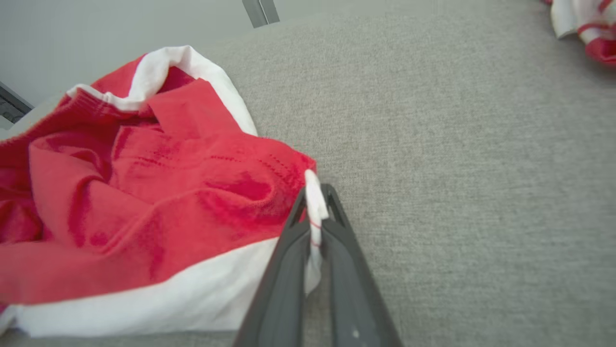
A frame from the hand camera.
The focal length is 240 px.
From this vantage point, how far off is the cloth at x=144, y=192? It's 0.120 meters away.
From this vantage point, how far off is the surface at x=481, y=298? It's 0.084 meters away.
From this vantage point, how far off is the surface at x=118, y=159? It's 0.131 meters away.
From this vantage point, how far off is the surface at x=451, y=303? It's 0.086 meters away.
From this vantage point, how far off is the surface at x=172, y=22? It's 0.622 meters away.
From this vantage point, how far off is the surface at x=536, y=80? It's 0.129 meters away.
